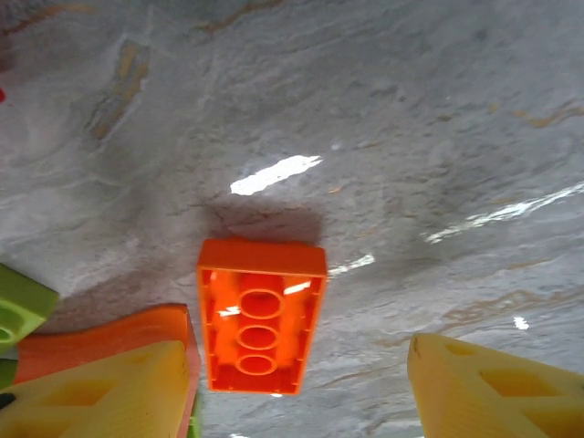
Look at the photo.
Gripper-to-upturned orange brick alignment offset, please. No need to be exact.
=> 1 centimetre left, then 1 centimetre up
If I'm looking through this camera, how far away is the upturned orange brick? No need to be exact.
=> ~10 centimetres
